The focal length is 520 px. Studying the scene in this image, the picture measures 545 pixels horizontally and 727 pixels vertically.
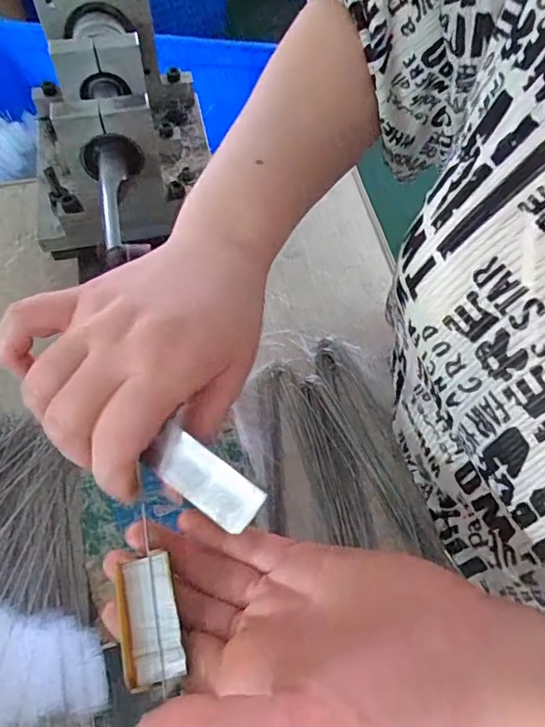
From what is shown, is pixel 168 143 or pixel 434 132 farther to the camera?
pixel 168 143

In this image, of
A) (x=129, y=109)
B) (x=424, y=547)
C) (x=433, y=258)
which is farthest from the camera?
(x=424, y=547)

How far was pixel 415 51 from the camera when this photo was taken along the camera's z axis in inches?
10.92

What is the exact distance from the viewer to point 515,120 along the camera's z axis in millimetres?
197

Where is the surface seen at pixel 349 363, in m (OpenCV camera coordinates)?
(0.066, 0.000, 0.442)

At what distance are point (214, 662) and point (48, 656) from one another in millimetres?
128

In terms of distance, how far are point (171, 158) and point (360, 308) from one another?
21.2cm

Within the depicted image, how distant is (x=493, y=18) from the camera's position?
233mm

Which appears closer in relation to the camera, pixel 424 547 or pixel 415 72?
pixel 415 72

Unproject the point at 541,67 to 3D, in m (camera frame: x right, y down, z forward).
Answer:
(0.099, -0.109, 0.190)

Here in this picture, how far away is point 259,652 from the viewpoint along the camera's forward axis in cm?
20.1

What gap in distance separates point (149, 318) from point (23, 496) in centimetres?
20.5

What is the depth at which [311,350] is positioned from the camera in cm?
44.6

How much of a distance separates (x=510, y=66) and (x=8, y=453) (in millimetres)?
369

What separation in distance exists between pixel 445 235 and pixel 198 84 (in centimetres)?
84.1

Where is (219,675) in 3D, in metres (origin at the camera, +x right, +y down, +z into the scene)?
(-0.020, 0.117, 0.200)

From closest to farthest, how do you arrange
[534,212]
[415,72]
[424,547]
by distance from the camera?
1. [534,212]
2. [415,72]
3. [424,547]

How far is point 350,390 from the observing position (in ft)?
1.412

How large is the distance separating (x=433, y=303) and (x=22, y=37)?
1009mm

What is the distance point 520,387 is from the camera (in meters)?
0.200

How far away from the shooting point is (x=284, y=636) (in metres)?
0.204

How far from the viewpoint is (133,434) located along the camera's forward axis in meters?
0.199

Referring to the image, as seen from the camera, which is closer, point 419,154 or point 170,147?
point 419,154
